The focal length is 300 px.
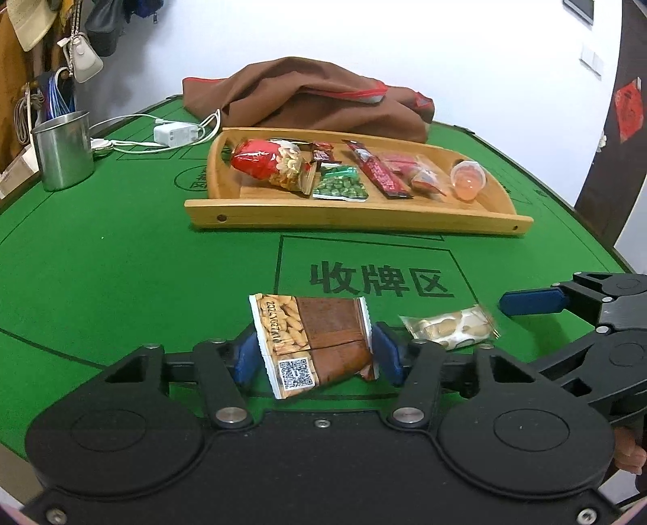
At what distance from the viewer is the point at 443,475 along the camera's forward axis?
0.040 m

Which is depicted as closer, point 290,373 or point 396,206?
point 290,373

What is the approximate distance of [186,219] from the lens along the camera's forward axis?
10.13 inches

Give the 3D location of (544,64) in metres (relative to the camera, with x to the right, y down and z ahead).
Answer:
(0.826, -0.709, 0.714)

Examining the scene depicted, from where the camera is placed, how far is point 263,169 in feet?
0.918

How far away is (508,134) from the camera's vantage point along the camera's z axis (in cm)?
90.2

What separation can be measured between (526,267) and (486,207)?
0.343 ft

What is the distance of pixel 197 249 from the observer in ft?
0.738

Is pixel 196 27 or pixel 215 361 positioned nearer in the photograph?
pixel 215 361

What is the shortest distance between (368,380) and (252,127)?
0.412 meters

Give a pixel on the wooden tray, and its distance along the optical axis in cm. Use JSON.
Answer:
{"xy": [356, 220], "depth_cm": 26.3}

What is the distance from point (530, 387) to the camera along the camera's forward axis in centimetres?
6.0

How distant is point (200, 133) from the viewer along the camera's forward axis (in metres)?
0.472

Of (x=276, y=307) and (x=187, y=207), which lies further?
(x=187, y=207)

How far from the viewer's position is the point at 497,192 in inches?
13.32

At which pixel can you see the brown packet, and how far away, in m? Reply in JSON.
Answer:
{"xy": [320, 343], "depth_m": 0.141}

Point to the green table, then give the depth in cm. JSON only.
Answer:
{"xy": [121, 263], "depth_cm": 19.9}

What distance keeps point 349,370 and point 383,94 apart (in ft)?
1.500

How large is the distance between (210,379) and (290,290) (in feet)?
0.427

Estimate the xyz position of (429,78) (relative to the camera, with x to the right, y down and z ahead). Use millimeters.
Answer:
(343, -564, 804)
